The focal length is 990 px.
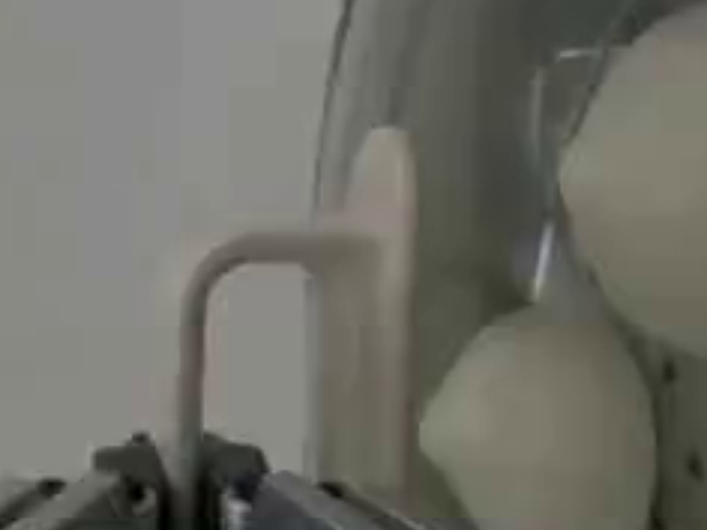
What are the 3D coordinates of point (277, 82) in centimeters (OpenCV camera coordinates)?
(-4.0, -9.3, 50.4)

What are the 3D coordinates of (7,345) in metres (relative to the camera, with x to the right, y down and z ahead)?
(-0.176, 0.042, 0.486)

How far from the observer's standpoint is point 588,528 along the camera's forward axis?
286 mm

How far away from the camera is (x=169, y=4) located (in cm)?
48.2

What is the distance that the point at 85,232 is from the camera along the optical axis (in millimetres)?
490

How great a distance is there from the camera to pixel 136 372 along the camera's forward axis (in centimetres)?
50.3

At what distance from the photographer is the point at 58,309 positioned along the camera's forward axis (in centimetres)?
49.1

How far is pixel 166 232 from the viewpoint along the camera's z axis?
19.73 inches

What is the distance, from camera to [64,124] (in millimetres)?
476

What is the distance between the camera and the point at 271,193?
515mm

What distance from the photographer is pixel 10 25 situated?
18.01 inches

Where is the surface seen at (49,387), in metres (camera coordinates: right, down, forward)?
(-0.156, 0.064, 0.494)
